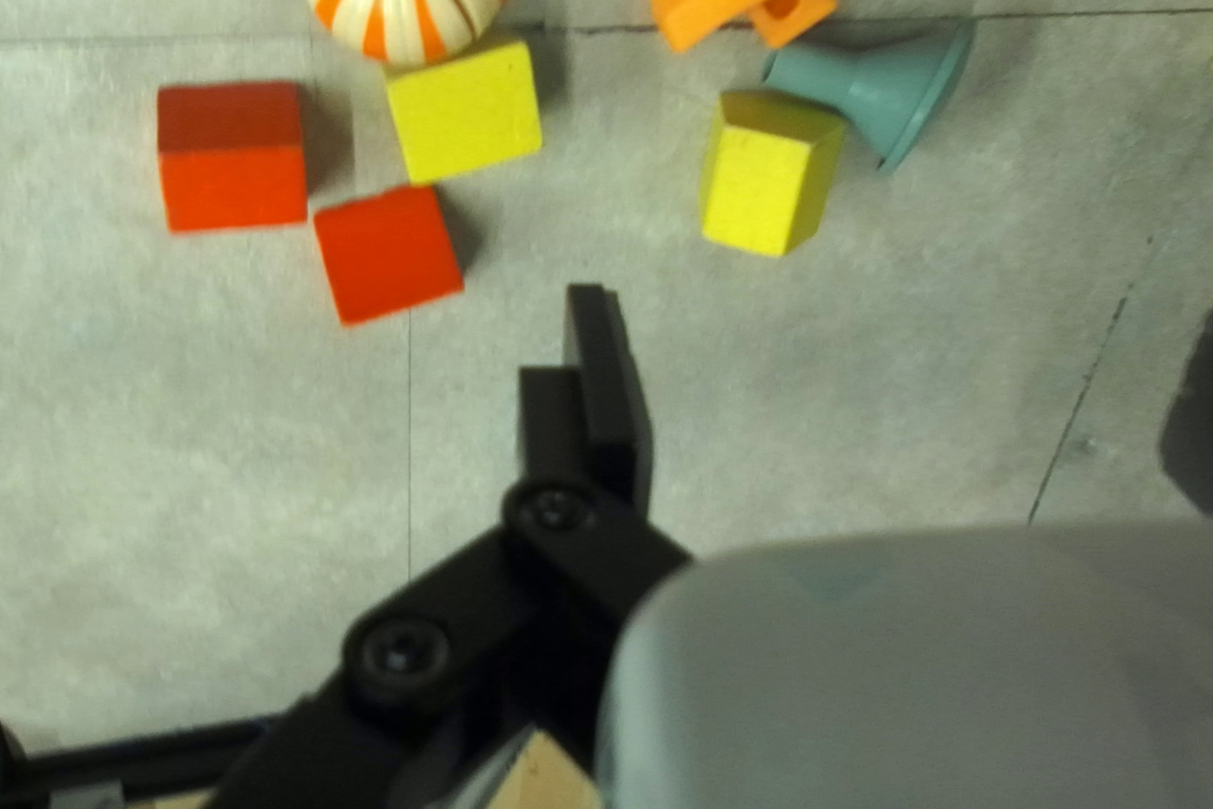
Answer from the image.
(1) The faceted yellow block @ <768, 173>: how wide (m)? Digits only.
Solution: 0.041
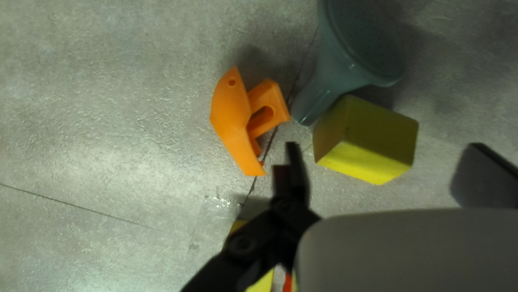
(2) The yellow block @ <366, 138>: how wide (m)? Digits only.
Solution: 0.052
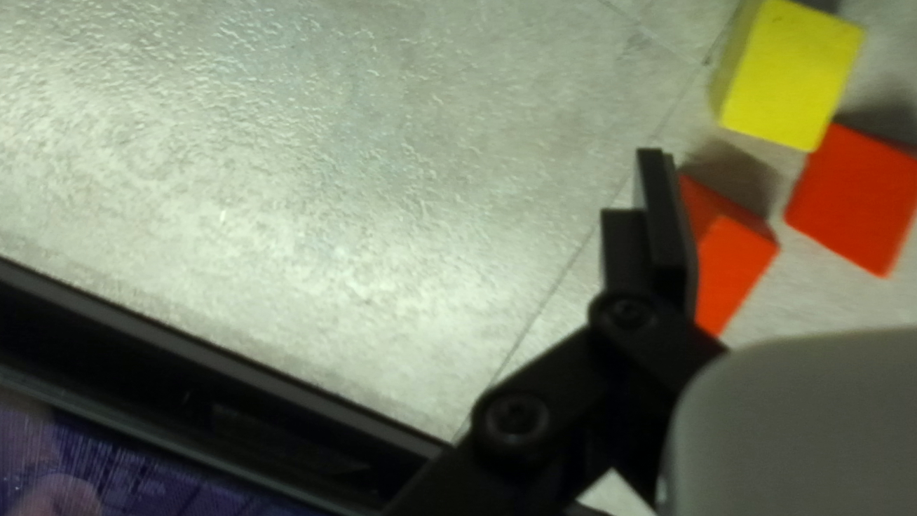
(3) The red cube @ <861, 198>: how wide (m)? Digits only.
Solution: 0.040
